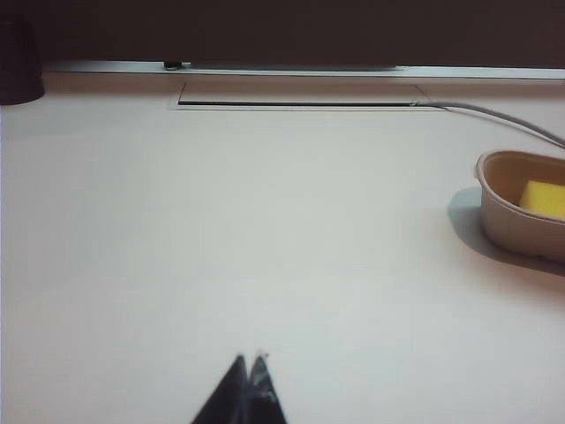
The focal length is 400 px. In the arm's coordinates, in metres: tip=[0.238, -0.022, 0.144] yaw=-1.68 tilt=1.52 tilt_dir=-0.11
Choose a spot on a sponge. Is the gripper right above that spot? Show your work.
Sponge: at (545, 199)
Spot straight below the gripper: below the picture
Error right in the picture ≈ 0.217 m
Error up in the picture ≈ 0.227 m
Picture right, in the arm's axes = (cos(yaw), sin(yaw)) = (cos(-1.68), sin(-1.68)) = (-0.109, -0.994)
Picture up, in the arm's axes = (-sin(yaw), cos(yaw)) = (0.994, -0.109)
Move = error right * picture right + error up * picture up = 0.217 * (-0.109, -0.994) + 0.227 * (0.994, -0.109) = (0.202, -0.240) m
Goal = tip + move = (0.238, -0.022) + (0.202, -0.240) = (0.440, -0.262) m
Distance to move = sqrt(0.202^2 + (-0.240)^2) = 0.314 m
Lined up (within 0.02 m)? 0.314 >= 0.02, so no
